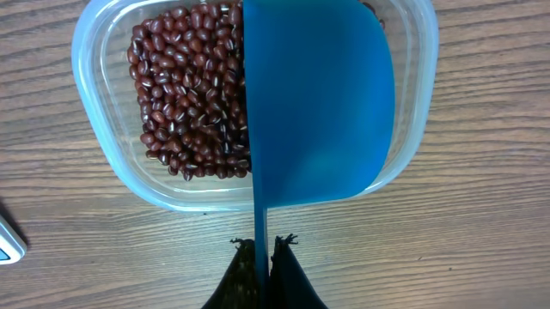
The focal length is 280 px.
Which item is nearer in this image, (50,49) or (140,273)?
(50,49)

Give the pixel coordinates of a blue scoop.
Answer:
[318, 102]

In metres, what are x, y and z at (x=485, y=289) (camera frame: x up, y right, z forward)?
(-0.160, 0.249, 0.324)

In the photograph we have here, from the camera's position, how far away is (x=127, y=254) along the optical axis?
0.882 feet

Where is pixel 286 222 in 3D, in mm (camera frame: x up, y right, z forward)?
(-65, 13, 259)

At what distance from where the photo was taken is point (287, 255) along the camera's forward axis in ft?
0.258

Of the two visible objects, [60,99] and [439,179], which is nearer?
[60,99]

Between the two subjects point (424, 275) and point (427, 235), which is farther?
point (424, 275)

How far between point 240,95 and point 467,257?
0.305 meters

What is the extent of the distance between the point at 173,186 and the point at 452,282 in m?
0.331

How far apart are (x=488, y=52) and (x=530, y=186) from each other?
0.474 ft

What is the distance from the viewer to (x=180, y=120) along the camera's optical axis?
15.2 cm

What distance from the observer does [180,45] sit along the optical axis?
0.140m

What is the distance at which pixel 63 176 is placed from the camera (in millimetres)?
223

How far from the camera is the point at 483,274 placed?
310 millimetres

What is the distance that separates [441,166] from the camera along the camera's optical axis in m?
0.237

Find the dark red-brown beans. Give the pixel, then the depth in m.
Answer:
(190, 86), 0.146 m

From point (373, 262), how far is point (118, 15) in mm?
299

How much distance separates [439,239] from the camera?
28.0 cm

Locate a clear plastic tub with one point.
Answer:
(131, 166)
